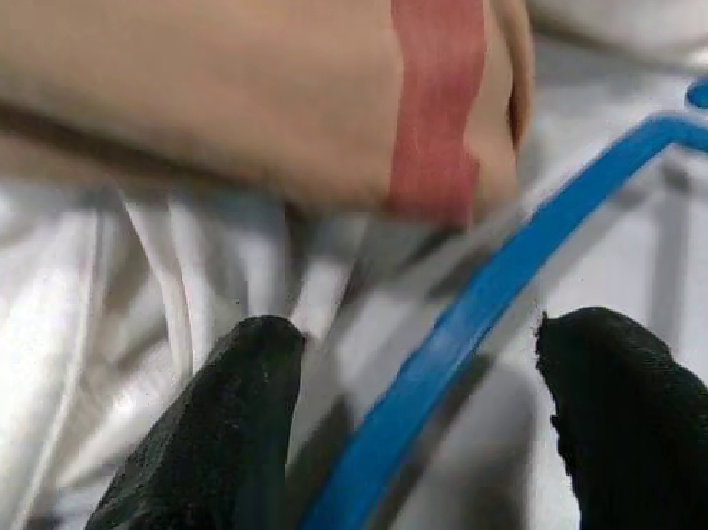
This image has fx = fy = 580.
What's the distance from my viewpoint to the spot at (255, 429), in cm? 7 cm
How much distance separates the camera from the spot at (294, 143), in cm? 9 cm
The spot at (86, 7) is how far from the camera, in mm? 75 mm
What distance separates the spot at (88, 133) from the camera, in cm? 9 cm
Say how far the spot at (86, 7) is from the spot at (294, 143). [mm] 31 mm
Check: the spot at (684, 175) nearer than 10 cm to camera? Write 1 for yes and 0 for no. 0
